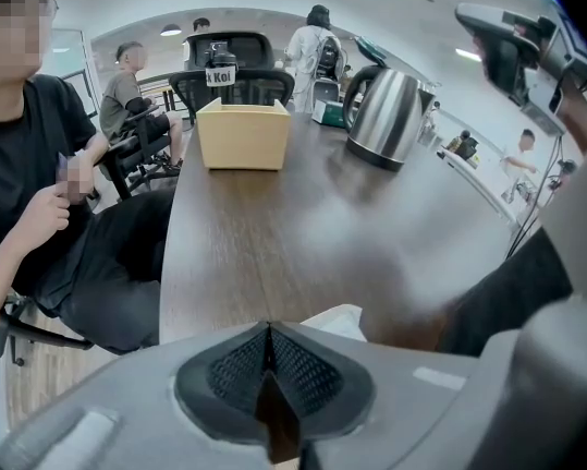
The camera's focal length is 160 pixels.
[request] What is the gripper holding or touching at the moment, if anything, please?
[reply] The gripper does not appear to be holding anything.
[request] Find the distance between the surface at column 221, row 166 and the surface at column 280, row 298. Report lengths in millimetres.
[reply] 208
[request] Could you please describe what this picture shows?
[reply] A gripper's camera looks along a dark wooden table with a yellowish open box and a shiny metal kettle on it, in a bright office-like room with several people and black chairs around.
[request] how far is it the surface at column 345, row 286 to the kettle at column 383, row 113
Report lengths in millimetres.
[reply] 355
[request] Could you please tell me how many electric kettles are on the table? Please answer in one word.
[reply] One
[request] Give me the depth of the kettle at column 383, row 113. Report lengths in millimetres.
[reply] 283
